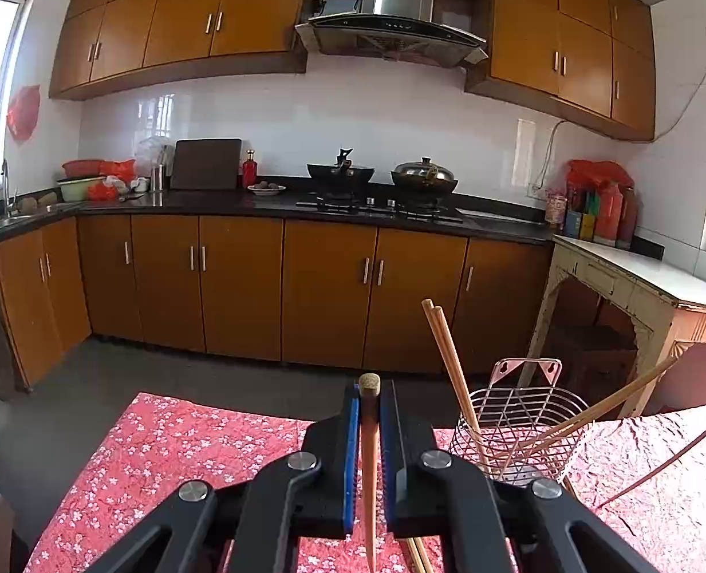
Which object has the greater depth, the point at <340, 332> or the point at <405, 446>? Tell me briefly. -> Probably the point at <340, 332>.
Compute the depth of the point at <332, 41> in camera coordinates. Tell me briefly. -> Roughly 1.43 meters.
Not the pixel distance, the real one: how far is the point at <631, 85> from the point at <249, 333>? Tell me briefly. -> About 2.45 meters.
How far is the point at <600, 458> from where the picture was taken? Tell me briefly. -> Around 0.38 meters.
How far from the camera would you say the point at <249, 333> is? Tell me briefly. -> The point at <249, 333> sits about 1.57 meters away.
